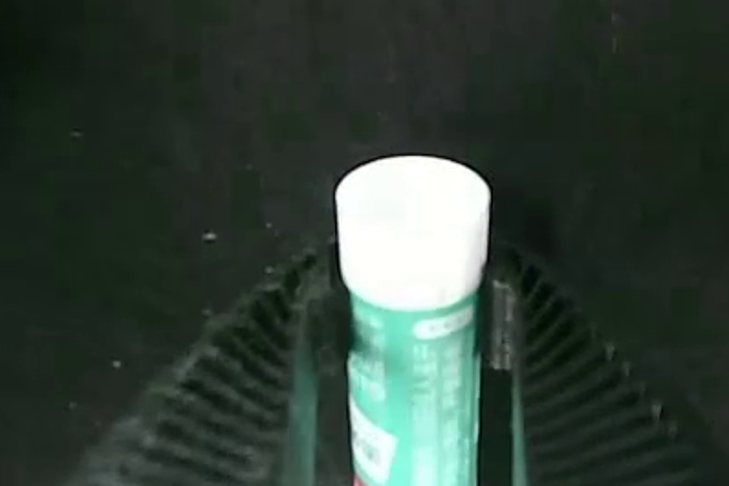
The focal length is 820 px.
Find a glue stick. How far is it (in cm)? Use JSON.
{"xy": [411, 211], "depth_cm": 11.4}
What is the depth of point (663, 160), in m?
0.128
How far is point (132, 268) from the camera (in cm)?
13.7
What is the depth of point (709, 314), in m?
0.135
